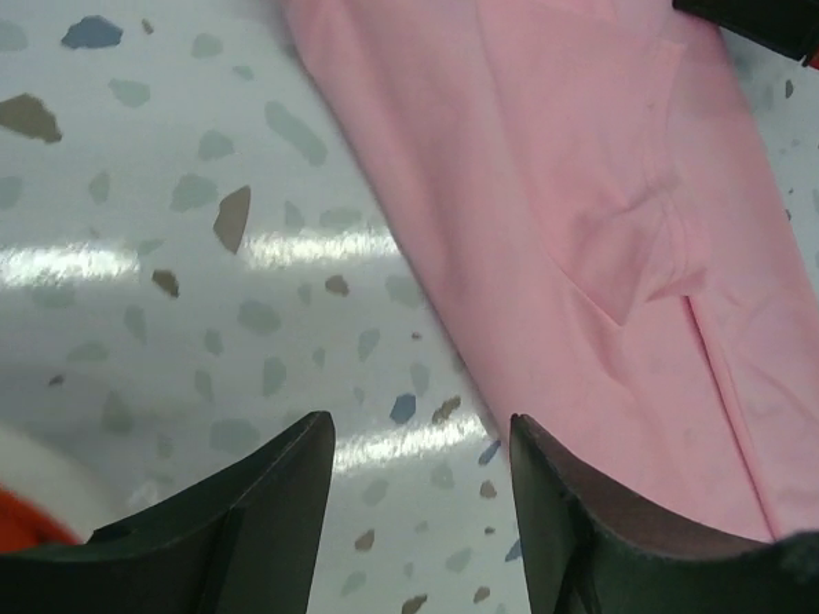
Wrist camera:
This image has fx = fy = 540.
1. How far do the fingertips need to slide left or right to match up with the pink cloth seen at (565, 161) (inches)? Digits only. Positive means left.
-2.7
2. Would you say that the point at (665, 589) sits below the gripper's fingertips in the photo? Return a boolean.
true
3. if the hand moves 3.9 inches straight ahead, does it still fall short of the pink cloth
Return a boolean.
true
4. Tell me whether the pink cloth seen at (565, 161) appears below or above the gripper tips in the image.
above
